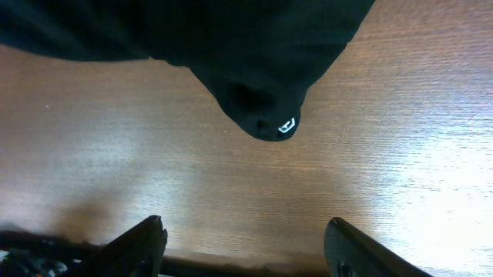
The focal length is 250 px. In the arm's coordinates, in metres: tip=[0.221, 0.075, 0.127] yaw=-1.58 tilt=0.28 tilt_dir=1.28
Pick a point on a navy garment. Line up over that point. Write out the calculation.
Navy garment: pixel (257, 46)
Going straight down, the gripper lands at: (283, 135)
Gap right in the picture ≈ -0.020 m
Gap up in the picture ≈ 0.065 m
Picture right, in the arm's axes = (cos(yaw), sin(yaw)) = (cos(-1.58), sin(-1.58)) = (-0.009, -1.000)
Picture up, in the arm's axes = (-sin(yaw), cos(yaw)) = (1.000, -0.009)
Move = gap right × picture right + gap up × picture up = -0.020 × (-0.009, -1.000) + 0.065 × (1.000, -0.009) = (0.065, 0.019) m
Goal = tip + move = (0.221, 0.075) + (0.065, 0.019) = (0.286, 0.094) m
Length of the move = √(0.065² + 0.019²) = 0.068 m
Already lined up (within 0.02 m)? 0.068 ≥ 0.02, so no
